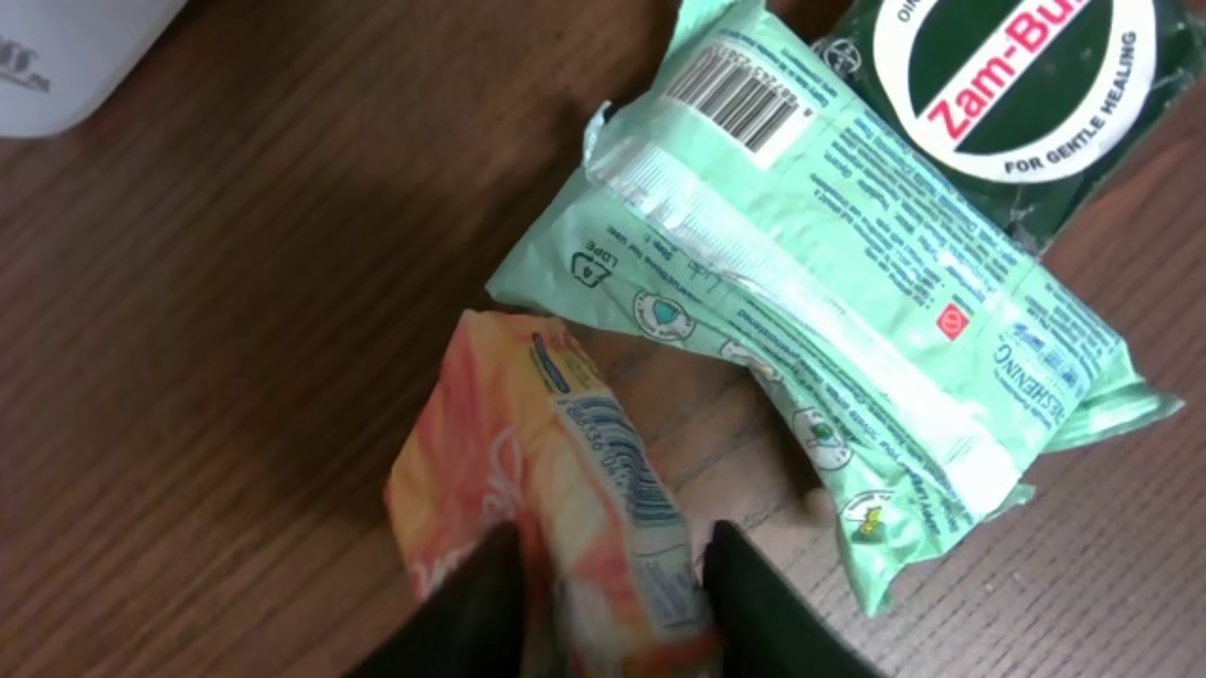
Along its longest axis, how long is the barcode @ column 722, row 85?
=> about 2.1 centimeters
